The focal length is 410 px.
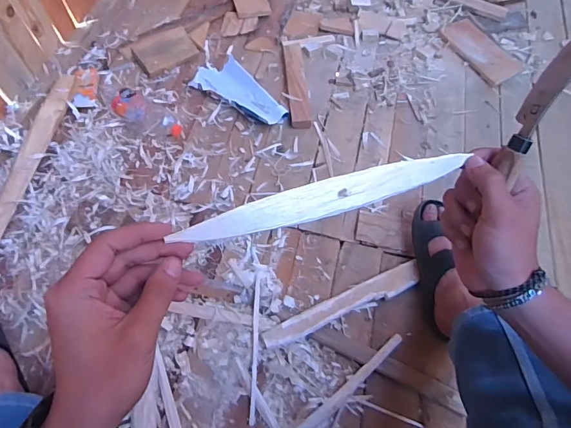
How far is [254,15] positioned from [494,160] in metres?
1.007

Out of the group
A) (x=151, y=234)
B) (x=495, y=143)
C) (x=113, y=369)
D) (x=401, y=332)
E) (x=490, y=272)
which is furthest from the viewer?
(x=495, y=143)

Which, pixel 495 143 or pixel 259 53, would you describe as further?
pixel 259 53

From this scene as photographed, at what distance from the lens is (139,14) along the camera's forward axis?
1170 millimetres

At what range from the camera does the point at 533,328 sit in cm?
33.8

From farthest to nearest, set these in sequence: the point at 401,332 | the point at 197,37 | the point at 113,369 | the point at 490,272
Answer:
the point at 197,37, the point at 401,332, the point at 490,272, the point at 113,369

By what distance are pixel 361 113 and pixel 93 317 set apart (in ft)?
2.967

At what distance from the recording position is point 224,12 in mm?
1185

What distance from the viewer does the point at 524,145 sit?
1.073 feet

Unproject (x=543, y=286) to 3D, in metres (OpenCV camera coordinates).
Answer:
(0.203, 0.057, 0.324)

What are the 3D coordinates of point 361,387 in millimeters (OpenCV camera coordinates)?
(133, 302, 719)

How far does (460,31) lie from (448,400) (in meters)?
0.978

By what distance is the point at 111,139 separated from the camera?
3.105ft

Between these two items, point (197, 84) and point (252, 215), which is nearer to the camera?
point (252, 215)

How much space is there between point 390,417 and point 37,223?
2.473 ft

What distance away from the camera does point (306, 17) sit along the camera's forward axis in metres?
1.194

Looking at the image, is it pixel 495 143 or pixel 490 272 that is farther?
pixel 495 143

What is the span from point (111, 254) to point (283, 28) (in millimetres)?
1061

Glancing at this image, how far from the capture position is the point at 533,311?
1.082 ft

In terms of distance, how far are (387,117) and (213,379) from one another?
0.724 m

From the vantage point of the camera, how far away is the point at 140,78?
1.054m

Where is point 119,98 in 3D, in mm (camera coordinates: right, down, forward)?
(-375, -262, 932)

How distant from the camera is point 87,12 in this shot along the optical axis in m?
1.112
